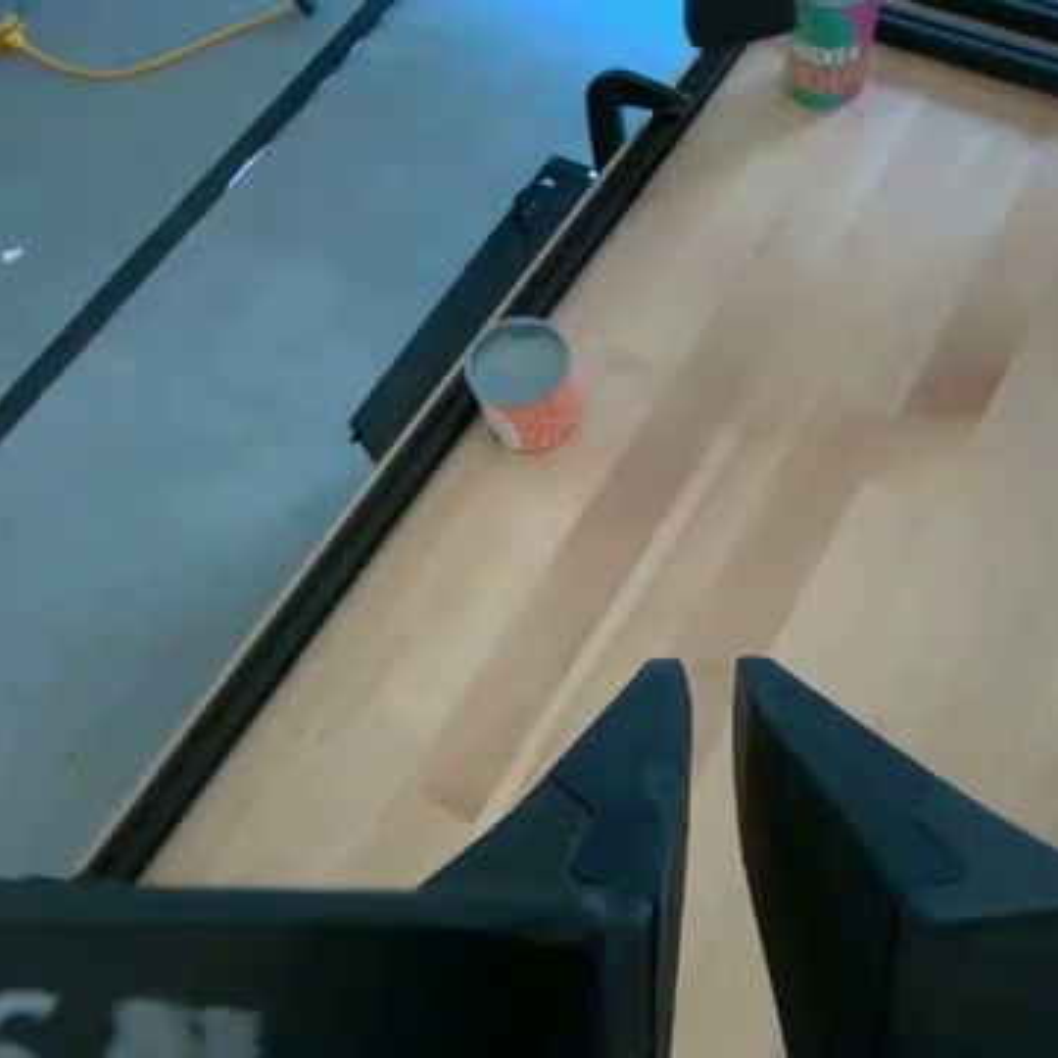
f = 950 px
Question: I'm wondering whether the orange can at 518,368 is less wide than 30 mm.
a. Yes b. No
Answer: b. No

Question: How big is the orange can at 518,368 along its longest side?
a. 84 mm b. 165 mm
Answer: a. 84 mm

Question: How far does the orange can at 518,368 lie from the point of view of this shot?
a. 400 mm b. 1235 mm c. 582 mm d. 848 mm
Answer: c. 582 mm

